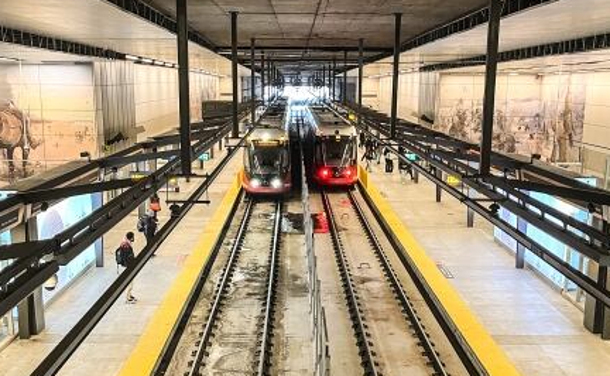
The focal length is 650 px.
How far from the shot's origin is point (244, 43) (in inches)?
961

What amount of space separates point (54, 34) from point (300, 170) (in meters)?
15.5

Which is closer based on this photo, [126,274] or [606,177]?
[126,274]

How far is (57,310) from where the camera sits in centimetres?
1331

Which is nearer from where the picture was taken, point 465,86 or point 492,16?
point 492,16

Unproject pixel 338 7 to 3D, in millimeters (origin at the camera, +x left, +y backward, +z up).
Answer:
(-686, -13635, 3716)

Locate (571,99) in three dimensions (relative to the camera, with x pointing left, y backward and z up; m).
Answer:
(-10.30, -25.48, 3.40)

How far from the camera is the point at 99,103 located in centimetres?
2147

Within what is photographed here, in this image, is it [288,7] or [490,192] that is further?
[288,7]

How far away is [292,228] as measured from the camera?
2104 cm

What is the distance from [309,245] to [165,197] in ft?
34.7

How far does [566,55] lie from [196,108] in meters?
26.9

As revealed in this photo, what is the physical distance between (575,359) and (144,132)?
20.7 metres

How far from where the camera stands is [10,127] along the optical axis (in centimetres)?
2077

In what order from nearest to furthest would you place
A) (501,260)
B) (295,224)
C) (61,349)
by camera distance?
(61,349), (501,260), (295,224)

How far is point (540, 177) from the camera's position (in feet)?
38.9

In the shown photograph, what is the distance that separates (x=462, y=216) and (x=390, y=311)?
358 inches

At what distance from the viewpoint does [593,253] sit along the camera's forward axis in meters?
5.55

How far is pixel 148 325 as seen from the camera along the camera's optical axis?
1216cm

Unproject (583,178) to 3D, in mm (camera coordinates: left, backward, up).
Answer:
(-5688, -13373, 178)

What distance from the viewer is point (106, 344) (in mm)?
11437

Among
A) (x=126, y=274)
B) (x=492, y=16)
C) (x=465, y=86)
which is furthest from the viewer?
(x=465, y=86)

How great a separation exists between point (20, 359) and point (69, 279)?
419 centimetres
